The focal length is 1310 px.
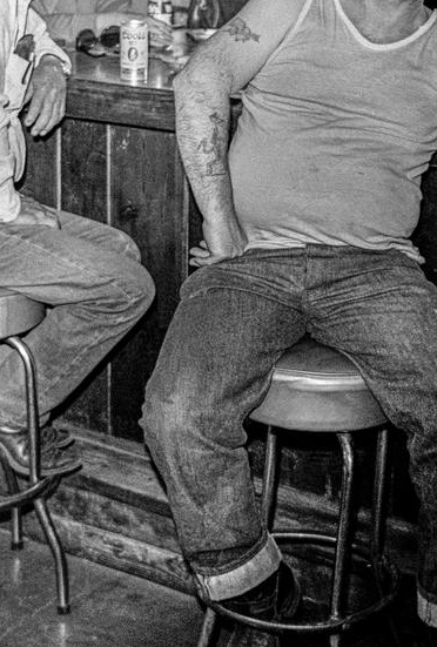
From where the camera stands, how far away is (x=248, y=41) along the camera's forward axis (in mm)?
2981

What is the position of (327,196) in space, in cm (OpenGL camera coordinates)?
(25, 29, -295)

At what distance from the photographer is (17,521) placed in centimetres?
358

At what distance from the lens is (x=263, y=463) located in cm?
347

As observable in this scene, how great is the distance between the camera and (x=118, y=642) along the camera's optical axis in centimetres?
320

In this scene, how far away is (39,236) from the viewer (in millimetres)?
3137

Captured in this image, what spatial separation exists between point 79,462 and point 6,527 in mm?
437

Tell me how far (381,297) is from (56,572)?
1136mm

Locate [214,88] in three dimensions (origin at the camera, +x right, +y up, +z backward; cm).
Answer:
(-1, 54, -298)

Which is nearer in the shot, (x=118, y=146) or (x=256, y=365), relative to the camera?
(x=256, y=365)

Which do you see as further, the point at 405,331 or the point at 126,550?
the point at 126,550

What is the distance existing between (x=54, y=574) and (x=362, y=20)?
163 cm

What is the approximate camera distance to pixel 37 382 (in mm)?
3247

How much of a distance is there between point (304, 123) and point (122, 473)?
116 cm

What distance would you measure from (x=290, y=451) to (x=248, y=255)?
667 mm

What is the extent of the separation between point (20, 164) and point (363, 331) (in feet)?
3.72

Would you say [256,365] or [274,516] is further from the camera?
[274,516]

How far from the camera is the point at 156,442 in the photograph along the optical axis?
2.68 meters

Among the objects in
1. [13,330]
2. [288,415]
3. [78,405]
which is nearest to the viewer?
[288,415]

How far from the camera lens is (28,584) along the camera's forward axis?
346 centimetres

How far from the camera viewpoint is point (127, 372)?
369cm

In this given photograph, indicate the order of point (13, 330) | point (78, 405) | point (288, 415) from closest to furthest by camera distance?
point (288, 415), point (13, 330), point (78, 405)

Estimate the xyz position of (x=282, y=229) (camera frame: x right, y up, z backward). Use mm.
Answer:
(147, 215, -2985)
